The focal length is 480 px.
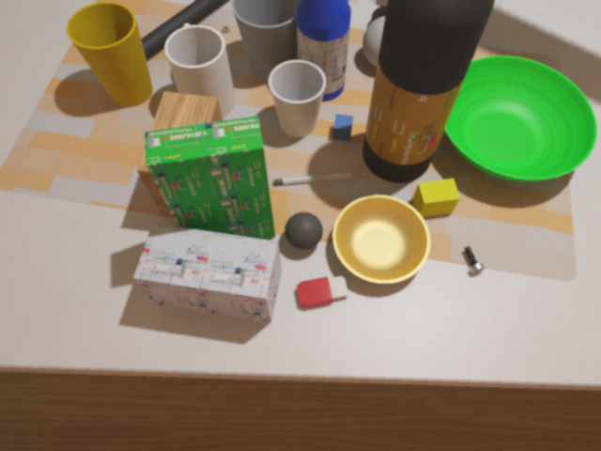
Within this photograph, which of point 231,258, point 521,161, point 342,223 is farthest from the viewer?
point 521,161

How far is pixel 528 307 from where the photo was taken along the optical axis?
51.0 centimetres

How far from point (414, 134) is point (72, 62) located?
48.8 cm

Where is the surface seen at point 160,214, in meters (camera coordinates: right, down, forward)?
(-0.163, -0.013, 0.568)

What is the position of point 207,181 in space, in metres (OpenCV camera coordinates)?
(-0.082, -0.039, 0.429)

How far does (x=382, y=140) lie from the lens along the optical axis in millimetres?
528

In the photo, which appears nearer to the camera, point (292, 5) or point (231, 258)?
point (231, 258)

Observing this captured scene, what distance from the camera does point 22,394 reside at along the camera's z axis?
1.089m

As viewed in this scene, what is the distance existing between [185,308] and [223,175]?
0.553 feet

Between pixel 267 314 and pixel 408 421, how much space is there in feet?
2.336

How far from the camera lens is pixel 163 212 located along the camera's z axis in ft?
1.849

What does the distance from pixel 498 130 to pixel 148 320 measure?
1.590 feet

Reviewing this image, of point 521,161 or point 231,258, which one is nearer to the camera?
point 231,258

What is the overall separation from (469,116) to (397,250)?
0.732 ft

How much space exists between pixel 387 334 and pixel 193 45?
41.5 centimetres

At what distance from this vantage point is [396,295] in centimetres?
51.9

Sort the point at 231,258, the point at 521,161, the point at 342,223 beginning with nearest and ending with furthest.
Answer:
the point at 231,258 → the point at 342,223 → the point at 521,161

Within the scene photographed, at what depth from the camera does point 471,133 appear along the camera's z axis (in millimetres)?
612

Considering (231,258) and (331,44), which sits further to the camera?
(331,44)

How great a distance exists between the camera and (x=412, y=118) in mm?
478

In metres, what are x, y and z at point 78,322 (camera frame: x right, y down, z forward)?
(-0.231, 0.101, 0.511)

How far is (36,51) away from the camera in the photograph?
69.0cm

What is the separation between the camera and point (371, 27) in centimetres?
62.8
